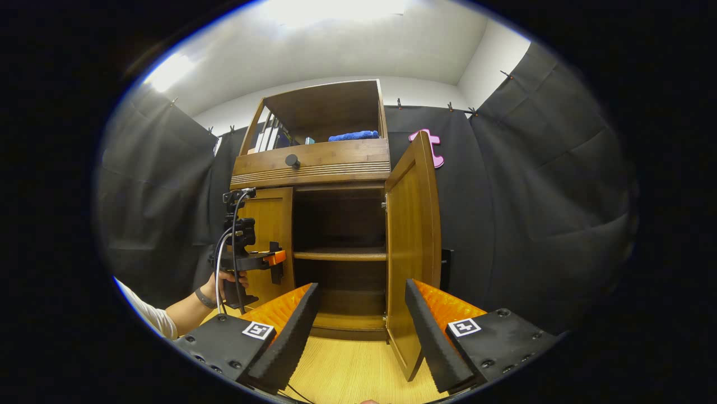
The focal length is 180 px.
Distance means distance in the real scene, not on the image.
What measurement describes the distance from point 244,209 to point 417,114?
1.221 meters

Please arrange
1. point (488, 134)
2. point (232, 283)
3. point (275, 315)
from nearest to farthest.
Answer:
point (275, 315)
point (232, 283)
point (488, 134)

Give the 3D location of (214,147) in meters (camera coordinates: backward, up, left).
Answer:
(-1.048, 0.555, 1.210)

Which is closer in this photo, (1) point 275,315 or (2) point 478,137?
(1) point 275,315

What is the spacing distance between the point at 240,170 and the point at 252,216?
21.0 cm

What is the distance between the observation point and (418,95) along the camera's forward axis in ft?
4.714

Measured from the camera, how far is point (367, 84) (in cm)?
67.1

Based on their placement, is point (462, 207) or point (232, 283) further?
point (462, 207)

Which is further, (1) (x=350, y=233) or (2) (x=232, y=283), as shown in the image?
(1) (x=350, y=233)

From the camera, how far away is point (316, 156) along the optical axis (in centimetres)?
52.5

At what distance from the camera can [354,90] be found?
2.339ft

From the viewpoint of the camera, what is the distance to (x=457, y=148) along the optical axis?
98.6cm

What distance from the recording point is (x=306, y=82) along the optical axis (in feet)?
5.016

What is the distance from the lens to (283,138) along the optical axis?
27.75 inches

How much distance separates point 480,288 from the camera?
2.553 feet

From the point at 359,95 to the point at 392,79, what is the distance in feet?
4.407

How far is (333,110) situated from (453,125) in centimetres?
82.5

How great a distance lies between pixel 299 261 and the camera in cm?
53.7

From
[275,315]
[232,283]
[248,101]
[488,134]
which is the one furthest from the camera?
[248,101]

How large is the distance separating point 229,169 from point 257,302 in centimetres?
103.5

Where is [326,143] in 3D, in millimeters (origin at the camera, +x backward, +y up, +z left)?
(-534, 226, 105)

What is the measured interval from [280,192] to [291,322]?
1.638 feet

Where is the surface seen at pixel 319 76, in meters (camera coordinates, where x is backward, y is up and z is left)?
(-1.544, 1.721, 0.478)
